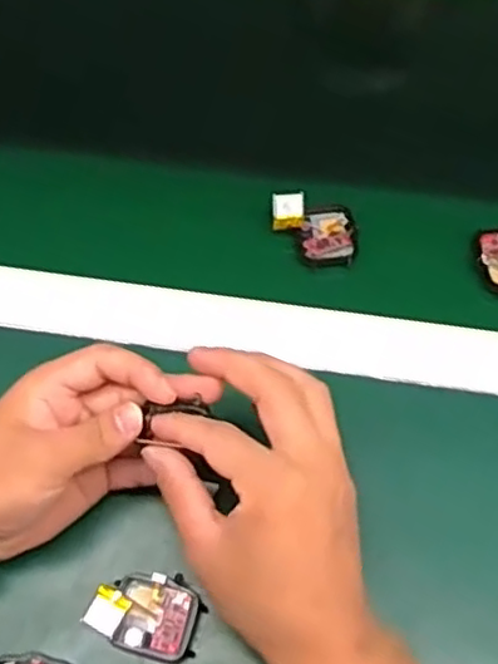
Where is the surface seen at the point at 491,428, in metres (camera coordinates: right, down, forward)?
(0.134, 0.054, 0.436)

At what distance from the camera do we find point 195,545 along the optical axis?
0.34 meters

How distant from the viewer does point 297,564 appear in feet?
1.06

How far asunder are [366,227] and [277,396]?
180mm

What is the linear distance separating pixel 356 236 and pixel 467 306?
8.0 cm

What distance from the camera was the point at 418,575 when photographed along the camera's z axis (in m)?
0.41

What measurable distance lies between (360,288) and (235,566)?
0.22 meters

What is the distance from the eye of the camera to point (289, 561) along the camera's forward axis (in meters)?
0.32

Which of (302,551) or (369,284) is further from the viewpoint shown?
(369,284)

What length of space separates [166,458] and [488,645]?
189 mm

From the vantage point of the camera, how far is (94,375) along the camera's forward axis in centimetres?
37.7

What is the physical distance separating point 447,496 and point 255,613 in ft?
0.48

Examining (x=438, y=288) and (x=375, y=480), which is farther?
(x=438, y=288)

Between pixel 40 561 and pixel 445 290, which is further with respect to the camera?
pixel 445 290

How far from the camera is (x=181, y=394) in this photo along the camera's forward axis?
1.212ft

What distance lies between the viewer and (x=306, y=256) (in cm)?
49.2

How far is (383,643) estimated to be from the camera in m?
0.33

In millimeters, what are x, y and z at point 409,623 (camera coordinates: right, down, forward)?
(82, 149, 397)

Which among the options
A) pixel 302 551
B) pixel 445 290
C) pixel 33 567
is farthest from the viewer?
pixel 445 290

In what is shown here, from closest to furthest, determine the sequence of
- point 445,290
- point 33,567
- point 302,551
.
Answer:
point 302,551 → point 33,567 → point 445,290

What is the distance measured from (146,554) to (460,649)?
16.8 centimetres

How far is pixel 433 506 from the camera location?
422 mm

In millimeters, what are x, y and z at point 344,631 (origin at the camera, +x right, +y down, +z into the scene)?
(40, 127, 327)
